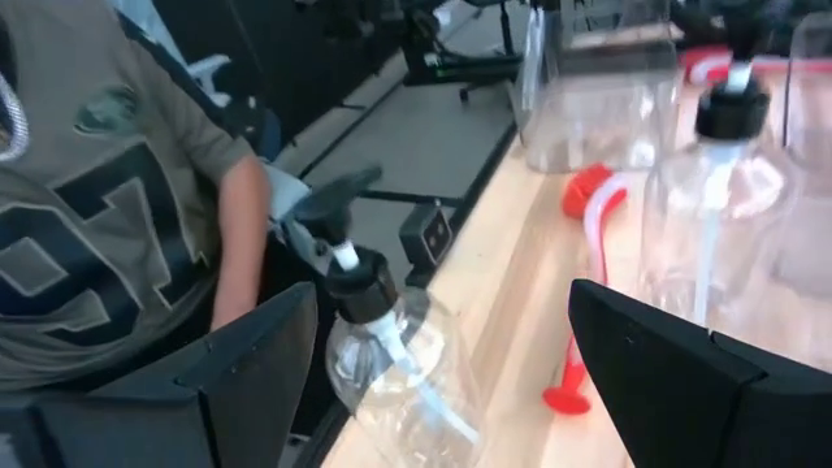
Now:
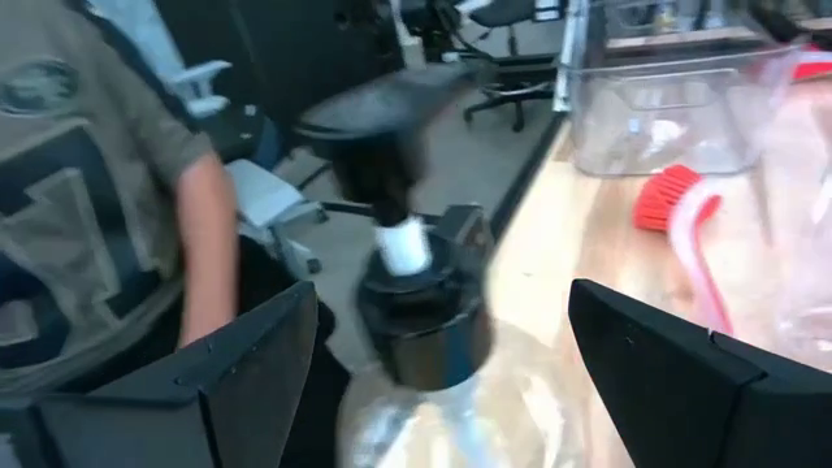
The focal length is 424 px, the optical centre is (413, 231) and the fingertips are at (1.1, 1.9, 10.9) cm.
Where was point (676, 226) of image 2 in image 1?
[588, 214]
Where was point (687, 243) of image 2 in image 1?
[593, 228]
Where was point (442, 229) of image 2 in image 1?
[409, 224]
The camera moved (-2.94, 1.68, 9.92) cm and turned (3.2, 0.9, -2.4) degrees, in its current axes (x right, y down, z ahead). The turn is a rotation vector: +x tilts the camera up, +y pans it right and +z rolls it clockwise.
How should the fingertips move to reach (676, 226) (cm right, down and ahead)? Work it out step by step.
Match in image 1: (588, 214)
Lens distortion: small
With the camera's turn undone = (588, 214) rotated by (-3.2, -0.9, 2.4) degrees = (580, 245)
Parallax in x = 580 - 676 = -96 px
Pixels from centre = 580 - 413 = 167 px
Depth = (focal length * move right - pixels from centre * move ahead) / parallax = (424 * (-2.94) - 167 * 9.92) / (-96) = (-1246.56 - 1656.64) / (-96) = -2903.2 / (-96) = 30.2 cm
Right of the camera: about 18.9 cm
Down from the camera: about -0.4 cm
From the fingertips = (right, down, depth) - fingertips = (18.9, -0.4, 30.2) - (1.1, 1.9, 10.9) = (17.8, -2.3, 19.3) cm
Would the fingertips close on that exact spot? no
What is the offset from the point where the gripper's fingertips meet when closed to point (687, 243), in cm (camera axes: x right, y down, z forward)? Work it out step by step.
Match in image 1: (593, 228)
Lens distortion: small
With the camera's turn undone = (593, 228) rotated by (-3.2, -0.9, 2.4) degrees = (585, 259)
Parallax in x = 585 - 687 = -102 px
Pixels from centre = 585 - 413 = 172 px
Depth = (focal length * move right - pixels from centre * move ahead) / parallax = (424 * (-2.94) - 172 * 9.92) / (-102) = (-1246.56 - 1706.24) / (-102) = -2952.8 / (-102) = 28.9 cm
Right of the camera: about 18.8 cm
Down from the camera: about 0.8 cm
From the fingertips = (right, down, depth) - fingertips = (18.8, 0.8, 28.9) - (1.1, 1.9, 10.9) = (17.7, -1.1, 18.0) cm
Would the fingertips close on that exact spot? no
